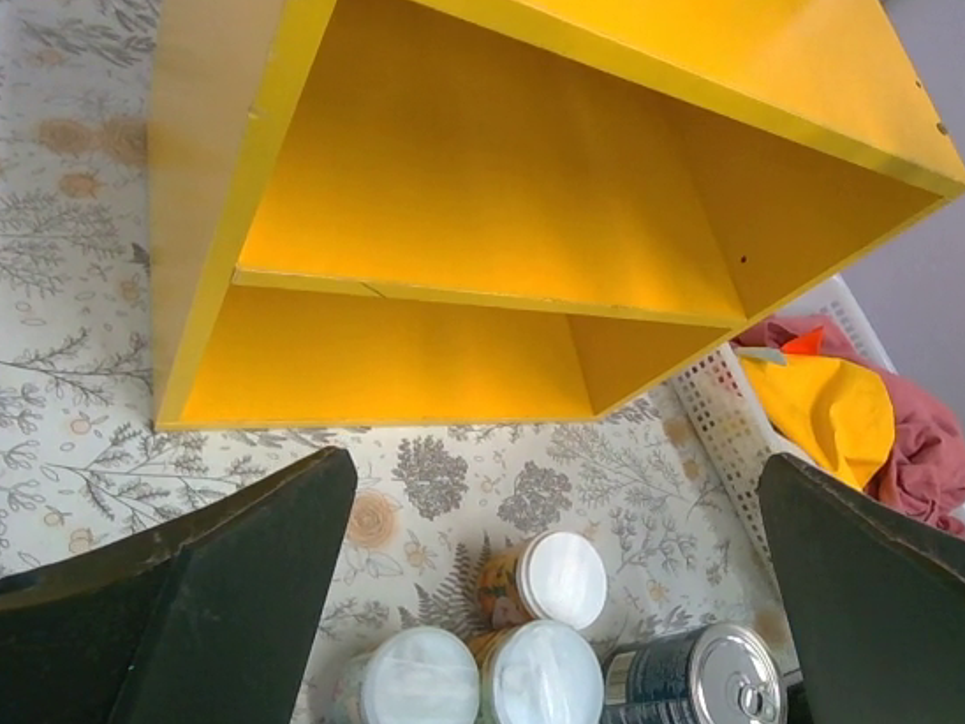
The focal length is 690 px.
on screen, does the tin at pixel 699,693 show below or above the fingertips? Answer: below
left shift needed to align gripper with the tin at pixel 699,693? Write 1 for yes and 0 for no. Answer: 0
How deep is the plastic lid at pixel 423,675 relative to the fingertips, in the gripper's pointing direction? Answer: about 0.036 metres
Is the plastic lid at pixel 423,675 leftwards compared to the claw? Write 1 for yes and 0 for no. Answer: 1
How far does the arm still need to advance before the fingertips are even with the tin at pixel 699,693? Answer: about 0.043 metres
